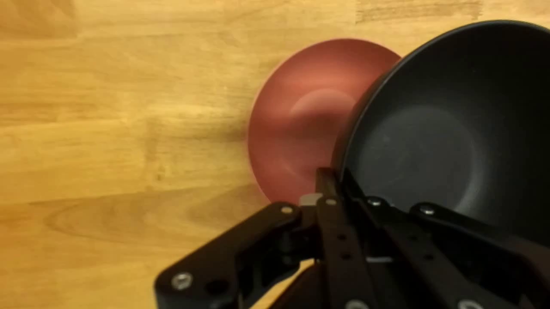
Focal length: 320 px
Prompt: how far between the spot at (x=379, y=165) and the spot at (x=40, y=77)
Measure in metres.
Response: About 0.319 metres.

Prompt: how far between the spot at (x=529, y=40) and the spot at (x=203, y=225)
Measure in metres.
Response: About 0.309 metres.

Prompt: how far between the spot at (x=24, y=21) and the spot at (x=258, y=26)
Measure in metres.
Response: About 0.215 metres.

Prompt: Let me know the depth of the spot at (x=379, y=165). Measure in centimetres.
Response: About 21.1 centimetres.

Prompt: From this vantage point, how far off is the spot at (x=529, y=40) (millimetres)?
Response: About 156 millimetres.

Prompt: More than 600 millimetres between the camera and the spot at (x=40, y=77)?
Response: No.

